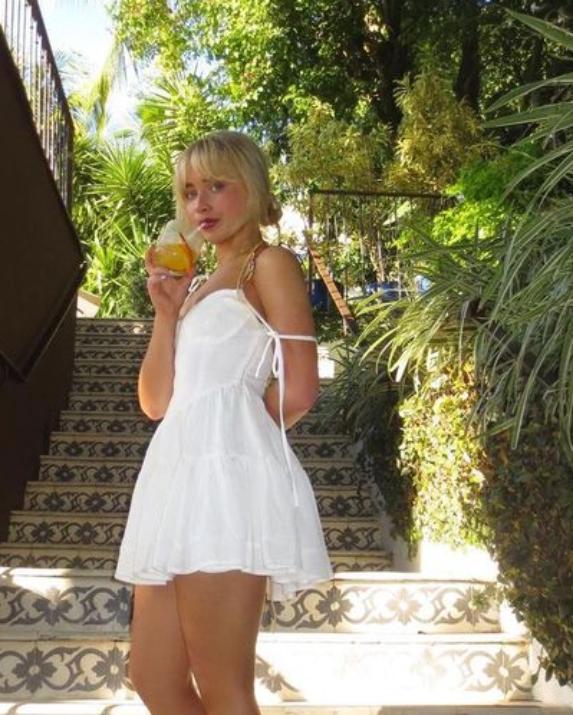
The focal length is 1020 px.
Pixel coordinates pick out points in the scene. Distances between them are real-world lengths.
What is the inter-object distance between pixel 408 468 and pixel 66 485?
1886 mm

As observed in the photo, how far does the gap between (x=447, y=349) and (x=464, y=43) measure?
23.0 ft

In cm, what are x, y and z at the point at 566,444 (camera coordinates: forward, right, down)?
(210, 57, 18)

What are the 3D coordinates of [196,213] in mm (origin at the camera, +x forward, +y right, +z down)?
(1940, -172, -274)

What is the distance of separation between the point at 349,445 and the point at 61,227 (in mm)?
2160

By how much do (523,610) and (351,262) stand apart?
5433 mm

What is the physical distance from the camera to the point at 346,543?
440cm

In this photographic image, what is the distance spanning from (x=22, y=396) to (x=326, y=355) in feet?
8.61

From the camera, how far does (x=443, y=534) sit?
3.54m

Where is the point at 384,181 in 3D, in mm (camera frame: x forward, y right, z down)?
(7983, 758, -1368)

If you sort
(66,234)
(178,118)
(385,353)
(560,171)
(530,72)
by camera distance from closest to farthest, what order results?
(560,171), (385,353), (66,234), (530,72), (178,118)

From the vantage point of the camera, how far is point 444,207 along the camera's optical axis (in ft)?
23.9

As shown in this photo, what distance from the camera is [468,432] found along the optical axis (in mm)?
3149

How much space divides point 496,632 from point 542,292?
137cm

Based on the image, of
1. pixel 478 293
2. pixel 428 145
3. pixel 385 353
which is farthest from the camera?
pixel 428 145

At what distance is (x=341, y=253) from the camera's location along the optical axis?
824cm

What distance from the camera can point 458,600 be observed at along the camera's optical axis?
10.4ft

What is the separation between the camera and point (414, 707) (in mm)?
2546

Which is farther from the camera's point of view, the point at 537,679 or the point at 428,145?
the point at 428,145

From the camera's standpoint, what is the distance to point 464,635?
9.79ft

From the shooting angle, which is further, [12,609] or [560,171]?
[12,609]

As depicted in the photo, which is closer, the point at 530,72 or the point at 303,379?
the point at 303,379

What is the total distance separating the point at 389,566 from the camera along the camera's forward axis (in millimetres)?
4170
